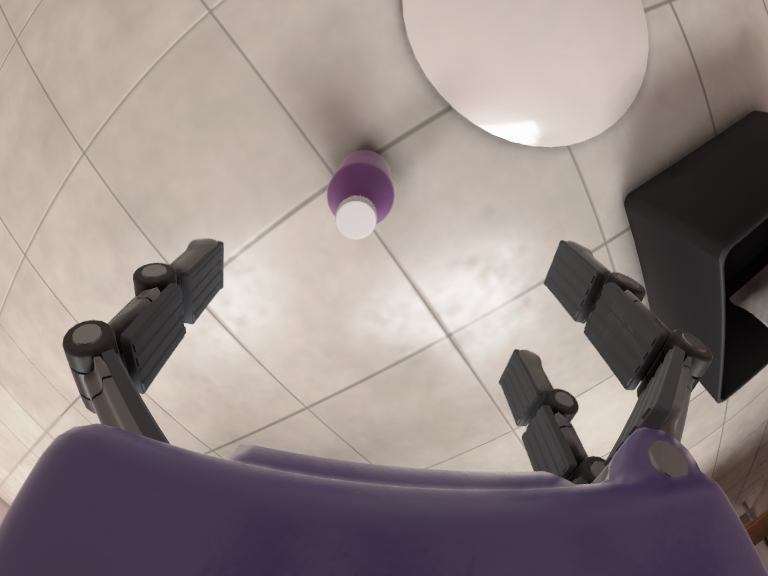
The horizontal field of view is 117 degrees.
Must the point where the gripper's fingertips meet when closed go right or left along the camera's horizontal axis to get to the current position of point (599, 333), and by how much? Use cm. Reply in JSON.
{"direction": "right", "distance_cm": 6.9}

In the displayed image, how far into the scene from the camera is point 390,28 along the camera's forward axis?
38.8 cm

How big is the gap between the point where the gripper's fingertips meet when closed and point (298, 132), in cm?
38.0

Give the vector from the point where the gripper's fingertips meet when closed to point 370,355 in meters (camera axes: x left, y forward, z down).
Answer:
(0.022, 0.467, 0.110)

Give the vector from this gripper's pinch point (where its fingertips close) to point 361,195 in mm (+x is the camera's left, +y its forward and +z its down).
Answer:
(18, 163, -80)

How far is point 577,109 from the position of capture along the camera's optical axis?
0.409 m

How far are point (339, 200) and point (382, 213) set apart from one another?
0.151ft

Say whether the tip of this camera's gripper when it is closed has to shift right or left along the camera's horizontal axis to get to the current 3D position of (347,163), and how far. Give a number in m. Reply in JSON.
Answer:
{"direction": "left", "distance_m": 0.037}

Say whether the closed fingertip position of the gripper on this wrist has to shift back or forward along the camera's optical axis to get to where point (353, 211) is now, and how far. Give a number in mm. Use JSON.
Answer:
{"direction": "forward", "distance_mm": 151}

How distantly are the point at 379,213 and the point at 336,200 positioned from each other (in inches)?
1.67

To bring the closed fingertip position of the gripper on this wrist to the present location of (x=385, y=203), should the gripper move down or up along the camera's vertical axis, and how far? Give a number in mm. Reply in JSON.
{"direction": "up", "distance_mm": 83}

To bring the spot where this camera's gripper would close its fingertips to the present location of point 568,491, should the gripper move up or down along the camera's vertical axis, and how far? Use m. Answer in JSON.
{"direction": "down", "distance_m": 0.021}

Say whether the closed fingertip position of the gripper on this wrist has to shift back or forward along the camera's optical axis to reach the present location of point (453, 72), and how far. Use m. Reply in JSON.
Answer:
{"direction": "forward", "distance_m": 0.250}

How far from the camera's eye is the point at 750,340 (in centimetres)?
43.4

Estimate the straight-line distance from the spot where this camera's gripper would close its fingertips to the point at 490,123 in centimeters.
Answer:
37.9

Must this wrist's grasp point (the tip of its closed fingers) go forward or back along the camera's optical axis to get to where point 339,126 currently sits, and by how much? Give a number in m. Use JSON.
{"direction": "forward", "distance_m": 0.300}

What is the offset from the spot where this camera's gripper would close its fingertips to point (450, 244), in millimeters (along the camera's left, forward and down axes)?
(-95, 378, -63)

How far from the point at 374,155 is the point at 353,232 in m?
0.167

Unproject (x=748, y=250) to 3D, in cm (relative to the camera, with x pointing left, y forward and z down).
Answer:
(-76.3, 51.8, -7.9)

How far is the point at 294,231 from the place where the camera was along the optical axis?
0.513 meters
